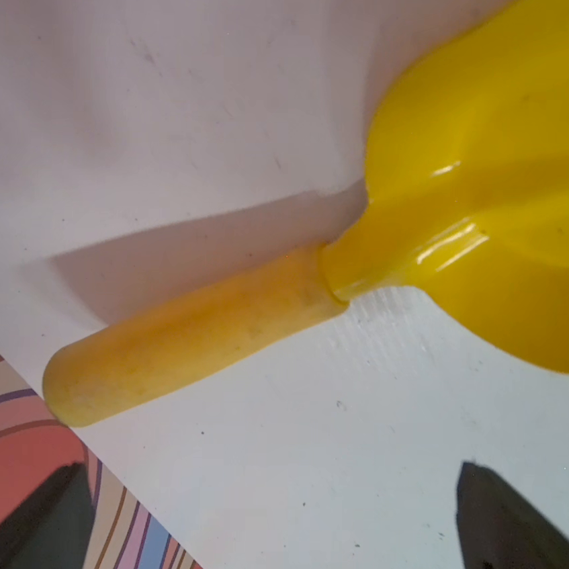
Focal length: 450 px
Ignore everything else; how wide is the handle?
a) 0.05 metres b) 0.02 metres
b
